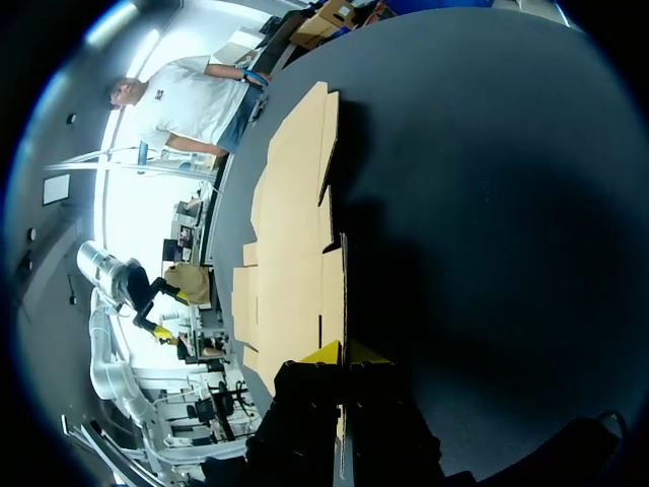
At what distance from the camera does the spot at (523,252) appear?
(1) 127 mm
(2) 200 mm
(3) 81 mm
(3)

Who is nearer to the camera, the spot at (205,351) or the spot at (474,108)?
(1) the spot at (474,108)
(2) the spot at (205,351)
(1)

Find the distance between the spot at (428,191) and the camera.
(1) 126 mm
(2) 64 mm
(3) 32 mm
(1)

